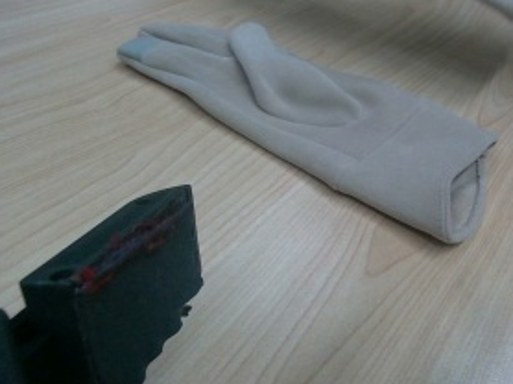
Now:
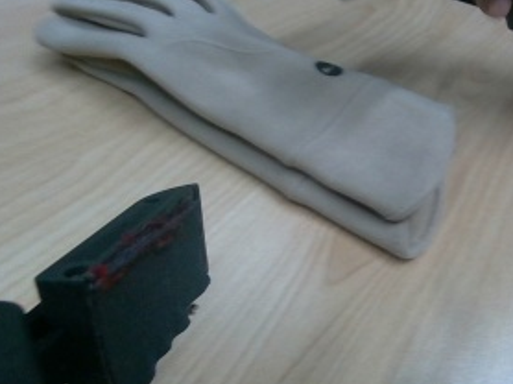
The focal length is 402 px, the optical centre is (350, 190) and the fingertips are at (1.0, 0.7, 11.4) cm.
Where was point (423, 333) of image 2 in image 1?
[463, 326]
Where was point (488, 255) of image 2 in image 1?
out of view
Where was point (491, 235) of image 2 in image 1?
out of view
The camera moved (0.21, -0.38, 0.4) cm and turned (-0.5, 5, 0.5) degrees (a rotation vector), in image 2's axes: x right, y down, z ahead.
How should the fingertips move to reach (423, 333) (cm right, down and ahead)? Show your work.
Match in image 1: (463, 326)
Lens distortion: small
With the camera's turn undone = (463, 326) rotated by (0.5, -5, -0.5) degrees = (427, 319)
Shift in y = 319 - 333 = -14 px
Pixels from centre = 319 - 190 = 129 px
Depth = (focal length · move down - pixels from centre · move ahead) / shift = (402 · (-0.38) - 129 · 0.4) / (-14) = (-152.76 - 51.6) / (-14) = -204.36 / (-14) = 14.6 cm
Right of the camera = (x - centre x) · depth / focal length = (423 - 350) · 14.6 / 402 = 2.7 cm
Down from the camera = (y - centre y) · depth / focal length = (333 - 190) · 14.6 / 402 = 5.2 cm
From the fingertips = (right, down, depth) - fingertips = (2.7, 5.2, 14.6) - (1.0, 0.7, 11.4) = (1.7, 4.5, 3.2) cm
Is that point where the fingertips would close? no
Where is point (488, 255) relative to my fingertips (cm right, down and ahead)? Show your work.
Match in image 1: out of view, so can't triangulate
Depth ≈ 17.4 cm
Right of the camera = (x - centre x) · depth / focal length = (488 - 350) · 17.4 / 402 = 6.0 cm
Down from the camera = (y - centre y) · depth / focal length = (255 - 190) · 17.4 / 402 = 2.8 cm
From the fingertips = (right, down, depth) - fingertips = (6.0, 2.8, 17.4) - (1.0, 0.7, 11.4) = (5.0, 2.1, 6.0) cm
Is that point where the fingertips would close? no
